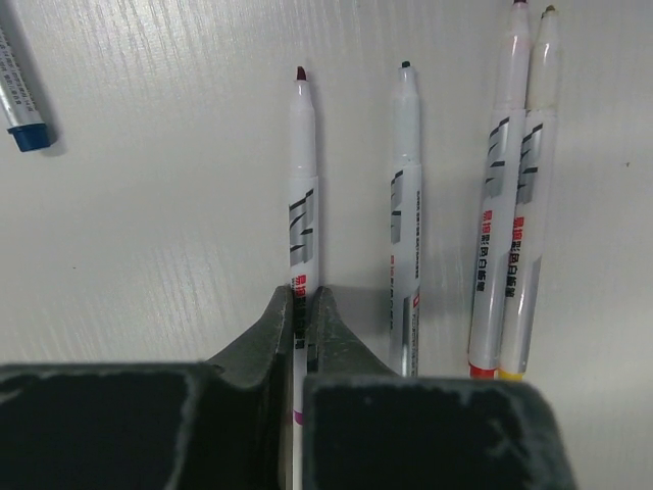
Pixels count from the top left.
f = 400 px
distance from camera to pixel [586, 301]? 5.9 inches
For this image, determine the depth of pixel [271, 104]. 5.0 inches
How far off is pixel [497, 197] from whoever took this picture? 5.1 inches
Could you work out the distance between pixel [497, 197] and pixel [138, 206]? 4.8 inches
